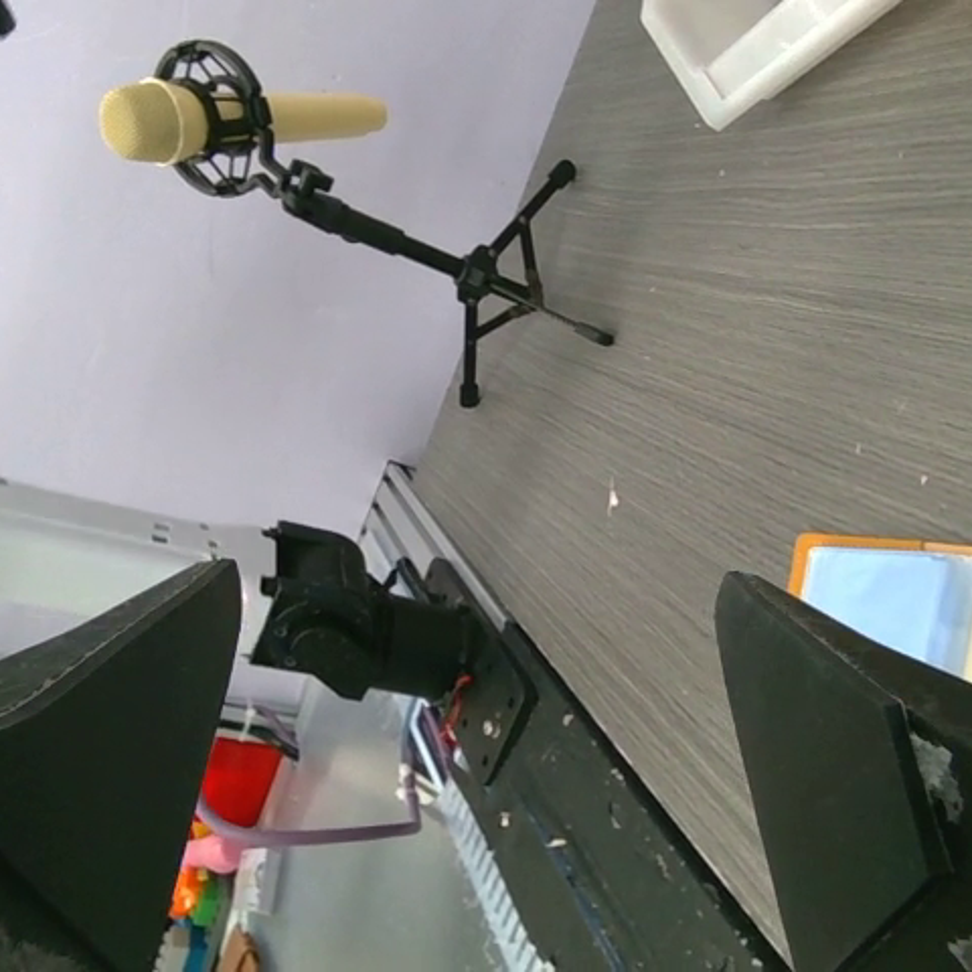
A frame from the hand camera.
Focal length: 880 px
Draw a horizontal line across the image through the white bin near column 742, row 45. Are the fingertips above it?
no
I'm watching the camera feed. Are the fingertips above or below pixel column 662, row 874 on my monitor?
above
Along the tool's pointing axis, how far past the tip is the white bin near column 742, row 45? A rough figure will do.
approximately 342 mm
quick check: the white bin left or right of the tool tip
right
